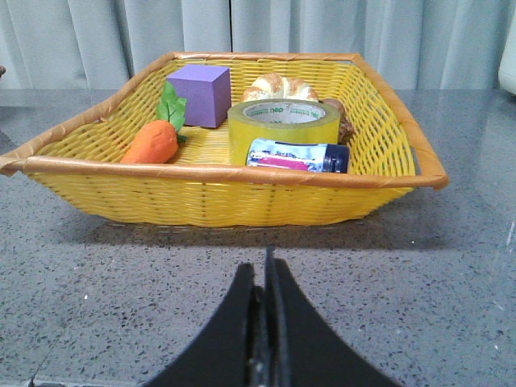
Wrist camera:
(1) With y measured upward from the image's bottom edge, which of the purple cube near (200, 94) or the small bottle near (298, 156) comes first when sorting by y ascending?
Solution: The small bottle
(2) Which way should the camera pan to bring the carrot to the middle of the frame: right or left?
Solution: Left
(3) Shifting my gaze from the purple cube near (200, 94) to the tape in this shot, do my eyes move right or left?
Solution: Right
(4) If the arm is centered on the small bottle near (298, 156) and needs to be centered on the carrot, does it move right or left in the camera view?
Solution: Left
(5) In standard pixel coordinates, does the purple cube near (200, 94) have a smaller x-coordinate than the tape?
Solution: Yes
